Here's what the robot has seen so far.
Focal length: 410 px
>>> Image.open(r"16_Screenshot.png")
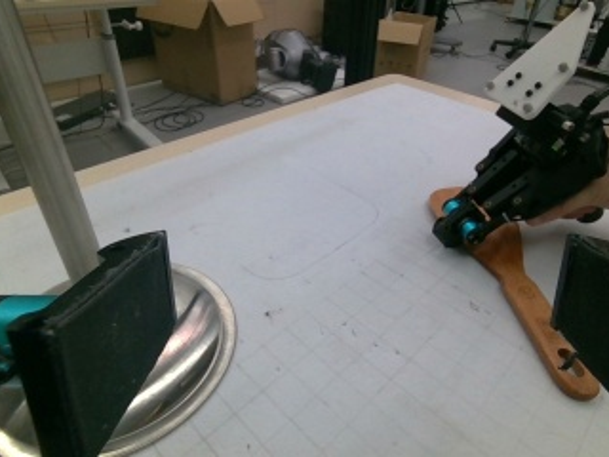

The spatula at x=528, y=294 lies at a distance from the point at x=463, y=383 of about 95 mm.
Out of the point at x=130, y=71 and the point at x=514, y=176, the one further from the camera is the point at x=130, y=71.
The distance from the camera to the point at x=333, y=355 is 255 mm.
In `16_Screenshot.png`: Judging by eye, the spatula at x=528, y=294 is 289 mm from the camera.
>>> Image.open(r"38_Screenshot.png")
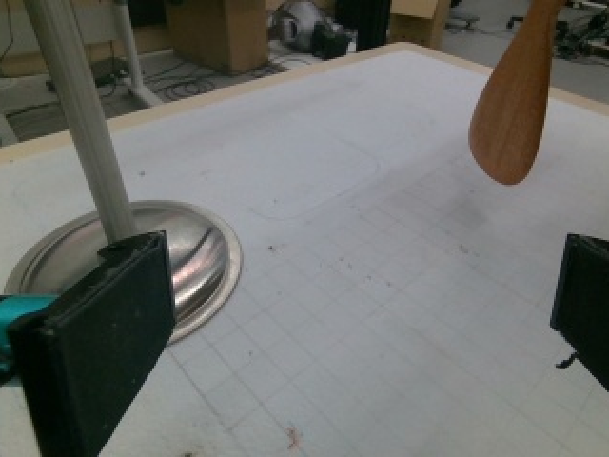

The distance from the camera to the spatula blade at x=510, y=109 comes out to 279 mm.
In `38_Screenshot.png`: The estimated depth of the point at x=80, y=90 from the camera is 203 mm.
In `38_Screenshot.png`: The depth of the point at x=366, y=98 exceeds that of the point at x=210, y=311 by 277 mm.
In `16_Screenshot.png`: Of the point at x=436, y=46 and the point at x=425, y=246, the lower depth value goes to the point at x=425, y=246.
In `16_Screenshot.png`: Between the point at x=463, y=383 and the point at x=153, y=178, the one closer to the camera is the point at x=463, y=383.
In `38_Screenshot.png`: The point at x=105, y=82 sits 1990 mm from the camera.
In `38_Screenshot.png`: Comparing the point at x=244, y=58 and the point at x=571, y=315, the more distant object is the point at x=244, y=58.
